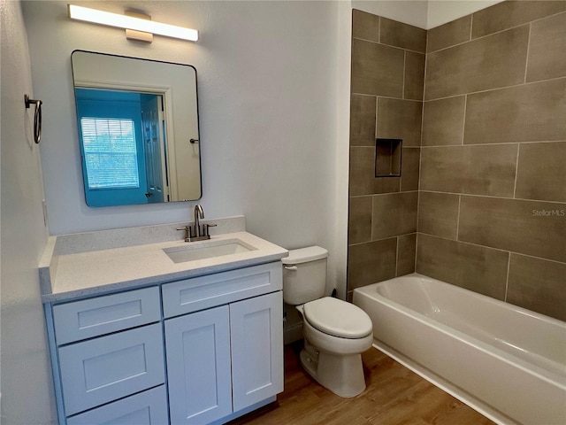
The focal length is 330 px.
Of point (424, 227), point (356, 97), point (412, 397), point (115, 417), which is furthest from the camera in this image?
point (424, 227)

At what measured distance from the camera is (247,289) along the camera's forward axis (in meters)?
1.59

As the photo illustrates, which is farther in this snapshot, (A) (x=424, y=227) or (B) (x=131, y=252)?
(A) (x=424, y=227)

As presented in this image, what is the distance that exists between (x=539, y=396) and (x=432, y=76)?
7.22 feet

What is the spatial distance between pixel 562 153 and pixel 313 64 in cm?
162

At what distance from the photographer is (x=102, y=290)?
1241mm

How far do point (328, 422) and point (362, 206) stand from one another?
142 cm

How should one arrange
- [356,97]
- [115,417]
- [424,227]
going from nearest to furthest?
[115,417]
[356,97]
[424,227]

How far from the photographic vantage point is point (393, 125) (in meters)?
2.52

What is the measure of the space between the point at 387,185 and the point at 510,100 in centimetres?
95

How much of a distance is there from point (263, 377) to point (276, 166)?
1.28 metres

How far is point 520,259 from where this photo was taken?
7.08 ft

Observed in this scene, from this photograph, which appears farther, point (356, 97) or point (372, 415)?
point (356, 97)

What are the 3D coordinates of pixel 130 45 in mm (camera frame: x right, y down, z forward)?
(-779, -851, 1660)

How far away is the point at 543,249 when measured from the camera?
2.04 meters

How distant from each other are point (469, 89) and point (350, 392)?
86.3 inches

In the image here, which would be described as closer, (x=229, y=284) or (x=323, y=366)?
(x=229, y=284)

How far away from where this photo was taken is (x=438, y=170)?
103 inches

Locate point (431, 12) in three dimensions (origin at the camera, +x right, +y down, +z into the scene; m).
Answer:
(1.16, -1.56, 2.55)

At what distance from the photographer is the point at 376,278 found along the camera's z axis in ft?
8.63

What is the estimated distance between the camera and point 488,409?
68.9 inches

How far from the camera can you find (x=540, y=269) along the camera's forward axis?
6.75ft

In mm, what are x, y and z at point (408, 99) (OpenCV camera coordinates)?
(985, -888, 2561)
